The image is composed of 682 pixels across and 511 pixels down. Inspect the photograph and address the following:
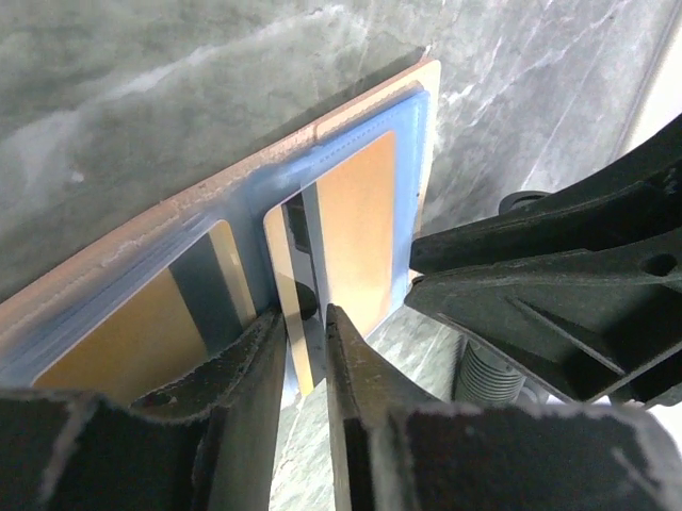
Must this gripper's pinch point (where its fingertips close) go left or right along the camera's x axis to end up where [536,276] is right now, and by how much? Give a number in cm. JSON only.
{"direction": "right", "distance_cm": 7.8}

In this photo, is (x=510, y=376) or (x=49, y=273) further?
(x=510, y=376)

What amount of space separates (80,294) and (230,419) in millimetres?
47

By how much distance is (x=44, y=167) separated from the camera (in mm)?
80

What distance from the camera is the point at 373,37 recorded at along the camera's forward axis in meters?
0.134

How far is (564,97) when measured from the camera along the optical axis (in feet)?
0.966

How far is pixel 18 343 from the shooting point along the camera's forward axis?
8.5 cm

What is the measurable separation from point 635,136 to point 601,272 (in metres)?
0.418

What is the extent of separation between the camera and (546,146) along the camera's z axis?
30.8 centimetres

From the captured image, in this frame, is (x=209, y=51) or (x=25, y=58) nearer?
(x=25, y=58)

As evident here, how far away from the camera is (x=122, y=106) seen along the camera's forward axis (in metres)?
0.087

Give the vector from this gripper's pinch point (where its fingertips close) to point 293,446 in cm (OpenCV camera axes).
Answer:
(-0.9, 6.8, 5.7)

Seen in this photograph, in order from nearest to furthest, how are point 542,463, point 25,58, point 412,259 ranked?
point 542,463, point 25,58, point 412,259

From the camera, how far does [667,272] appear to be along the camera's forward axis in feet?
0.475

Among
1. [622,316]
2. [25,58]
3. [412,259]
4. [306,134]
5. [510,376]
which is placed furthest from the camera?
[510,376]

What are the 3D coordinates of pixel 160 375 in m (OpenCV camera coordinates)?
(-0.044, 0.029, 0.110)

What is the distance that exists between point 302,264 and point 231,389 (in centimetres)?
6.3

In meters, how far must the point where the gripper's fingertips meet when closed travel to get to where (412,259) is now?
0.063

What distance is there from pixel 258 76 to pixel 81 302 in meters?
0.064

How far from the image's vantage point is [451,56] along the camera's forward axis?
0.172 meters

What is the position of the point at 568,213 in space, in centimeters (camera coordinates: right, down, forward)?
(8.6, -1.6, 17.8)

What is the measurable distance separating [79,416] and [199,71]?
0.271 ft

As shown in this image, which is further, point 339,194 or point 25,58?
point 339,194

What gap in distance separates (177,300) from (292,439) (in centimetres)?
11.9

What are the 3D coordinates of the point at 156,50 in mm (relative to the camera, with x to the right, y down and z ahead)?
(-36, -40, 87)

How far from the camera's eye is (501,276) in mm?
163

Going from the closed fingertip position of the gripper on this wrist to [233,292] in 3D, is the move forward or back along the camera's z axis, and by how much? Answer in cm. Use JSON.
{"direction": "back", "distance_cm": 2.7}
